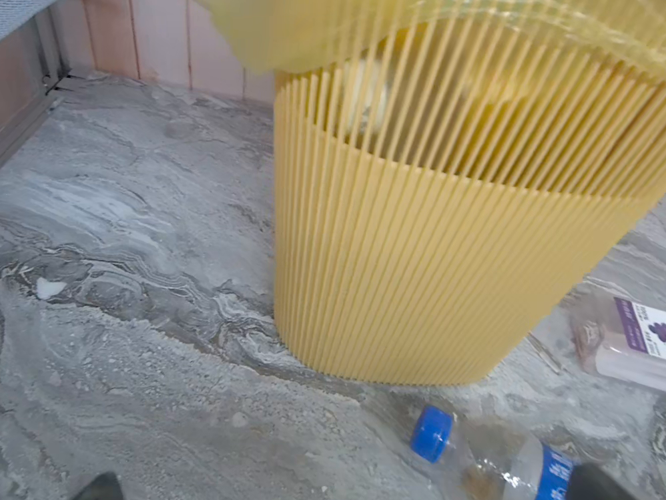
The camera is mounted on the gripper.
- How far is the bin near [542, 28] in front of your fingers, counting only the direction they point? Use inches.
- 3.8 inches.
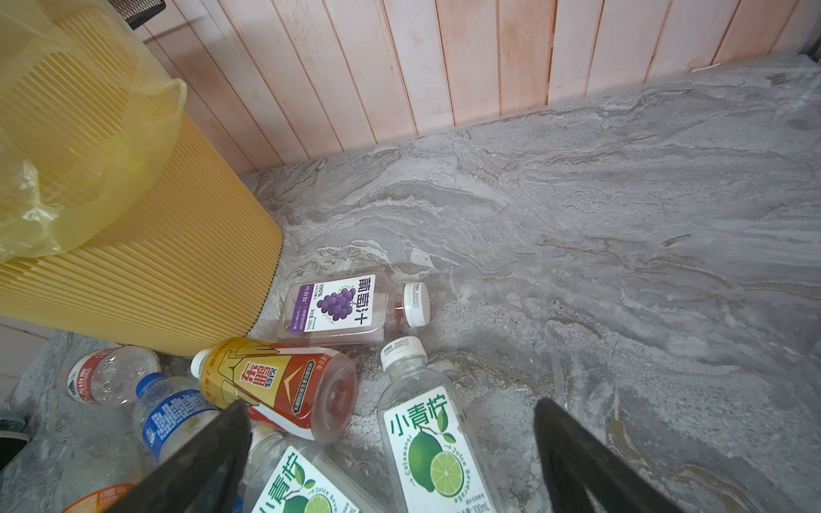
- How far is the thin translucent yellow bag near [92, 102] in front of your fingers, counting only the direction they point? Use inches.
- 6.8 inches.
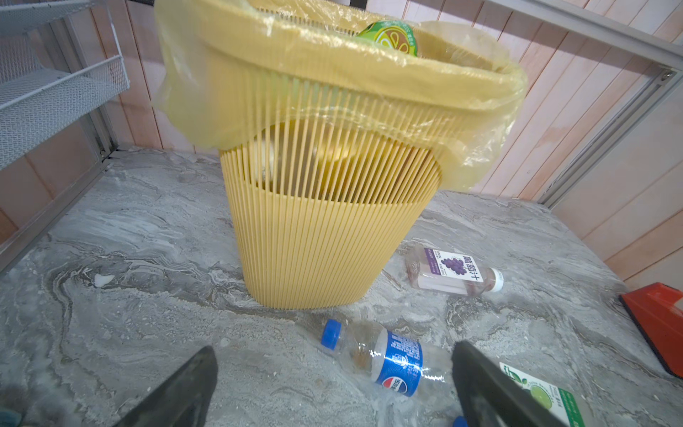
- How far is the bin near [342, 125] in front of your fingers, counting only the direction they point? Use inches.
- 3.7 inches.
